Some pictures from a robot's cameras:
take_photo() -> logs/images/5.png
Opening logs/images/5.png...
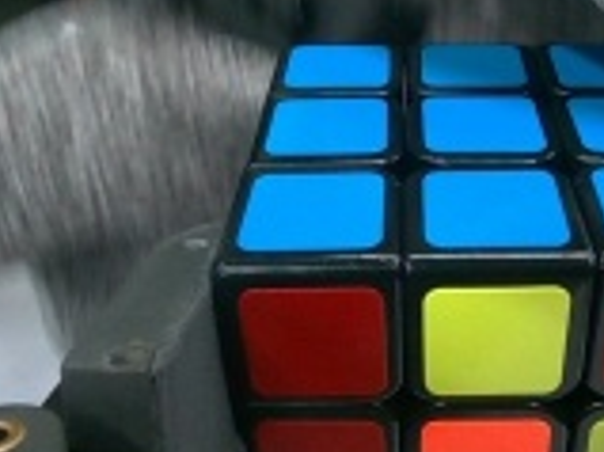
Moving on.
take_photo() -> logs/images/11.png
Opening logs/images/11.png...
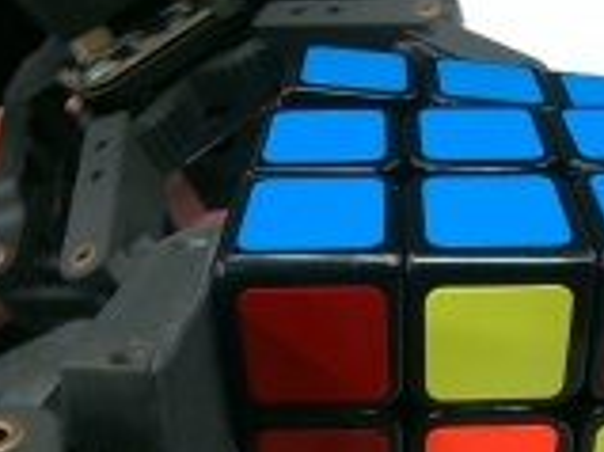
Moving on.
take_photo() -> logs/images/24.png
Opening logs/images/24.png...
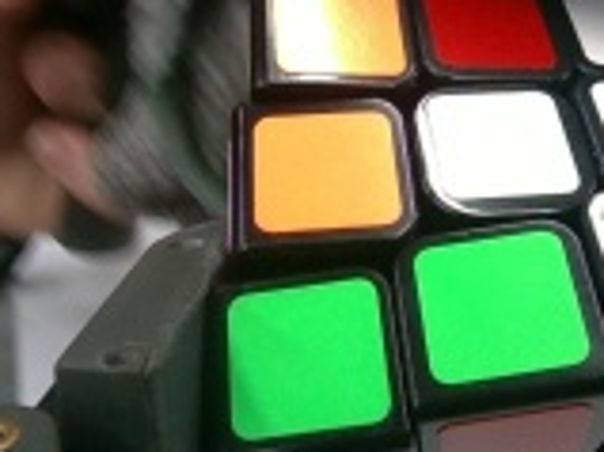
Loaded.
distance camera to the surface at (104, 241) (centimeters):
25
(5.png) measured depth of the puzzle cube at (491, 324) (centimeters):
8
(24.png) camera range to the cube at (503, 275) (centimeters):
8
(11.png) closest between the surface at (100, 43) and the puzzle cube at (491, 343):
puzzle cube at (491, 343)
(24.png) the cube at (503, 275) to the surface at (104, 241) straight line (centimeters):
18
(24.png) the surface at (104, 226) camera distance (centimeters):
24
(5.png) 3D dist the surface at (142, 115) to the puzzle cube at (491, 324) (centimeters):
9
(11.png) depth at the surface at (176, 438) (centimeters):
7
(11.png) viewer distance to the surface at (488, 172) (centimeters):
8
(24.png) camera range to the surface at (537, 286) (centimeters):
8
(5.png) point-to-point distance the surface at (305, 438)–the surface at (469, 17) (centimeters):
8
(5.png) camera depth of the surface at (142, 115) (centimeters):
15
